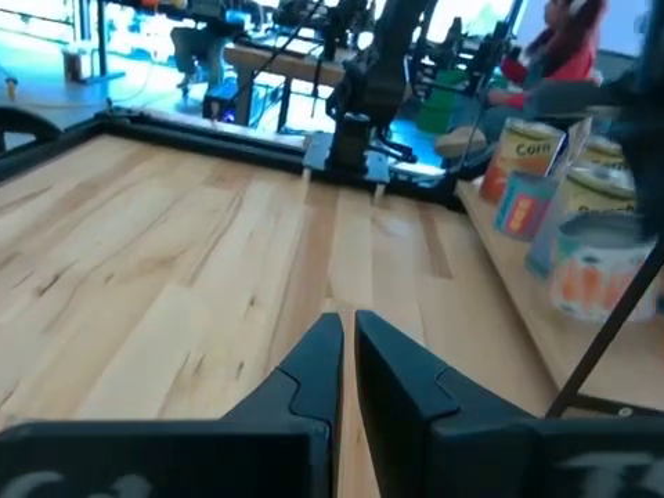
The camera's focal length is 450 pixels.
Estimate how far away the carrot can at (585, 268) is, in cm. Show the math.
Actual span ≈ 8.9 cm
Endpoints: (560, 309), (622, 212)
Span in the image = √((622 - 560)² + (309 - 212)²) = 115 px
Depth = focal length × actual span / span in the image = 450 × 8.9 / 115 = 34.8 cm
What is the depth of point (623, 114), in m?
0.281
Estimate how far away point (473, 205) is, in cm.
55.1
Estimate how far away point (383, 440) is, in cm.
8.1
